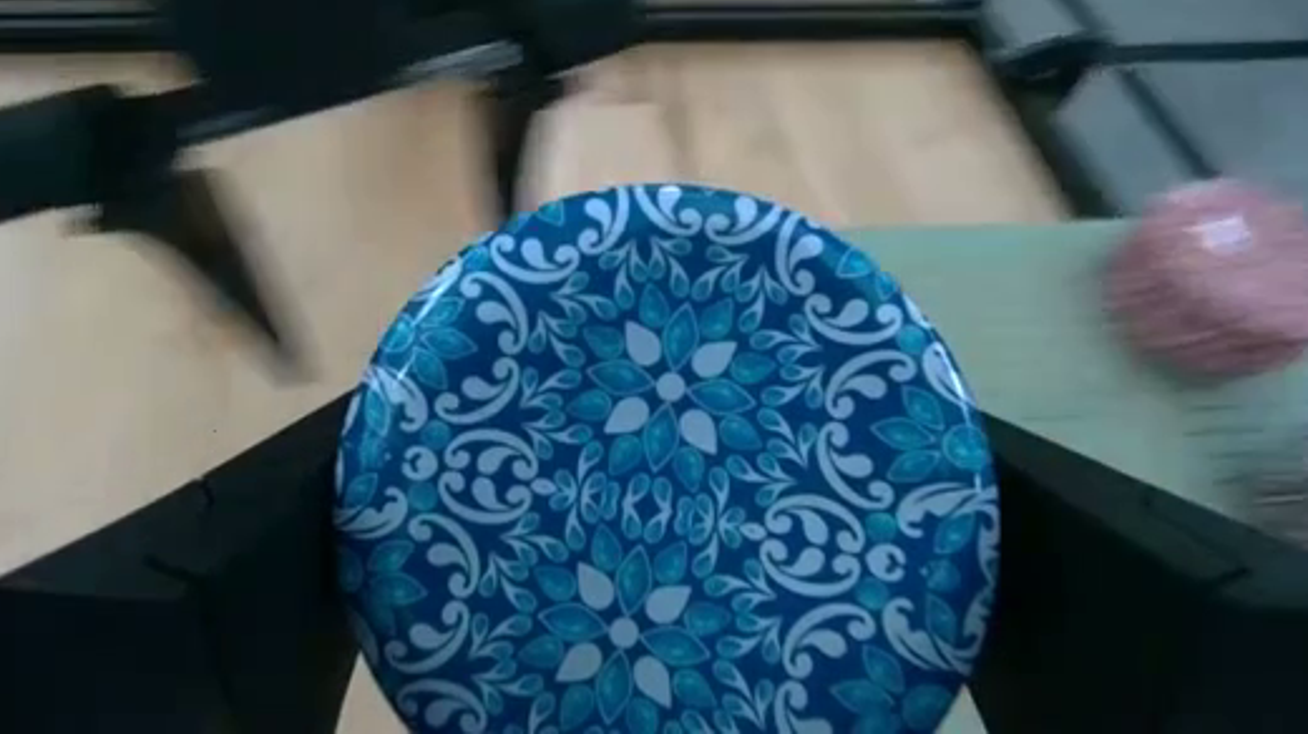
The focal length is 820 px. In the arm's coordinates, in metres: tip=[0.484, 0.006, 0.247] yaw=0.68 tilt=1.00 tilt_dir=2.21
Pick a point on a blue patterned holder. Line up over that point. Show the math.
Blue patterned holder: at (667, 461)
Where the gripper would land: (653, 415)
Gap right in the image ≈ -0.003 m
Gap up in the image ≈ -0.018 m
Image right, in the arm's axes = (cos(yaw), sin(yaw)) = (cos(0.68), sin(0.68)) = (0.778, 0.629)
Image up, in the arm's axes = (-sin(yaw), cos(yaw)) = (-0.629, 0.778)
Move = gap right × image right + gap up × image up = -0.003 × (0.778, 0.629) + (-0.018) × (-0.629, 0.778) = (0.009, -0.016) m
New position = tip + move = (0.484, 0.006) + (0.009, -0.016) = (0.493, -0.010) m
Distance to move = √(0.009² + (-0.016)²) = 0.018 m
Lined up before the move (within 0.02 m)? 0.018 < 0.02, so yes
